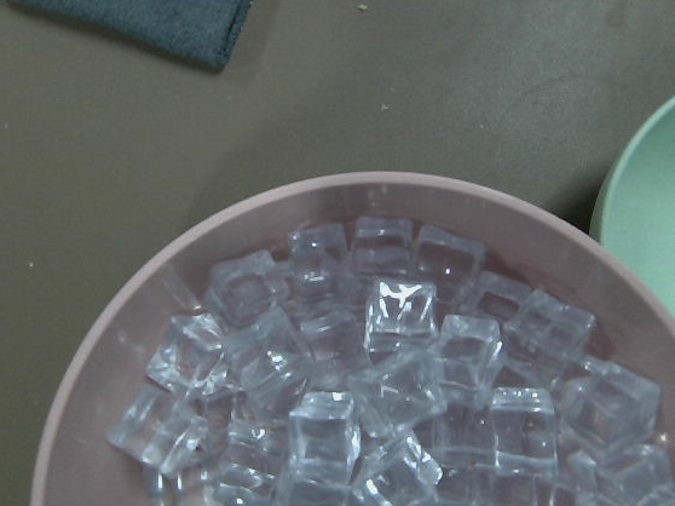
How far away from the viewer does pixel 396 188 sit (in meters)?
0.166

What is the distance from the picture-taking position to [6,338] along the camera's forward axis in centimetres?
26.6

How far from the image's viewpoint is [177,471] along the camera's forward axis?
0.662 feet

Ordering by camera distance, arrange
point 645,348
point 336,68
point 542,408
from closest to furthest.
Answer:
point 645,348
point 542,408
point 336,68

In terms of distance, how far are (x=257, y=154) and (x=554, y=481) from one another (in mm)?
181

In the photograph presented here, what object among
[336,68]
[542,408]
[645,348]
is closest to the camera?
[645,348]

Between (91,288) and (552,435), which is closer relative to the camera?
(552,435)

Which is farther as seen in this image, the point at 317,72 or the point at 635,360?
the point at 317,72

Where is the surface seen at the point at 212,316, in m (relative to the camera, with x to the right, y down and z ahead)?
(-0.043, 0.022, 0.194)

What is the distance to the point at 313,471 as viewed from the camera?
0.649 feet

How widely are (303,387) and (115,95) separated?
6.67 inches

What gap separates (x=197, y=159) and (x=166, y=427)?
12.5 cm

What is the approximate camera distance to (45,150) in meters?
0.269

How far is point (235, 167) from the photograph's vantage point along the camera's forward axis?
0.263 meters

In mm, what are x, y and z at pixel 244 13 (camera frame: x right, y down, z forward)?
(-44, -113, 263)

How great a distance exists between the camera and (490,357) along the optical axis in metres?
0.193

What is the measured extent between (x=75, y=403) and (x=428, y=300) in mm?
116

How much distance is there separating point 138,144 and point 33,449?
0.150 meters

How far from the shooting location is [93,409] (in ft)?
0.580

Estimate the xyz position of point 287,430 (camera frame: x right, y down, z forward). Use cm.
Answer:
(-1.8, 6.3, 20.0)

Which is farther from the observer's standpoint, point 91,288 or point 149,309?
point 91,288

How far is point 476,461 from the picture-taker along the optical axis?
7.67 inches

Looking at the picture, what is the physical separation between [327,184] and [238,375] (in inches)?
3.10
